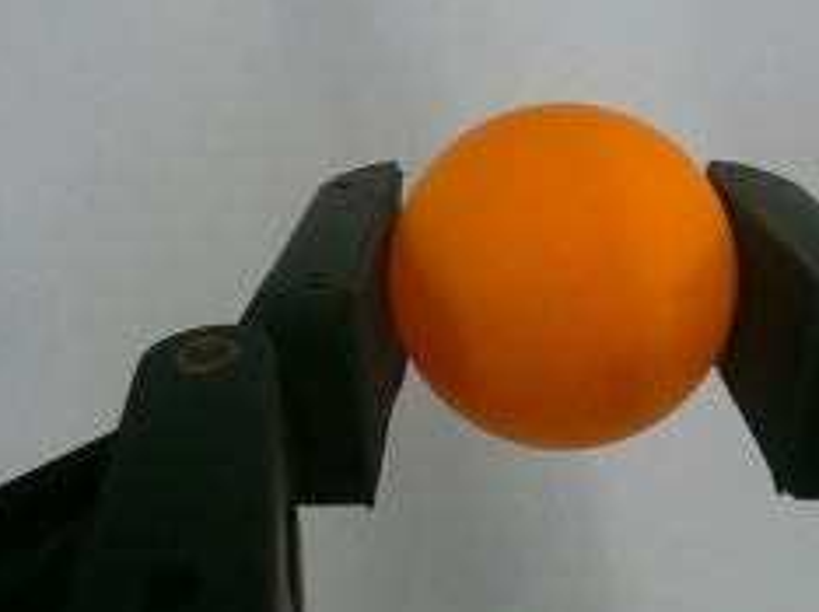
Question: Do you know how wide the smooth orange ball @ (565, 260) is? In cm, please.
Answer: Maybe 4.2 cm.

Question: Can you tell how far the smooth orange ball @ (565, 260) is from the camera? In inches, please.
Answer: Roughly 3.4 in.

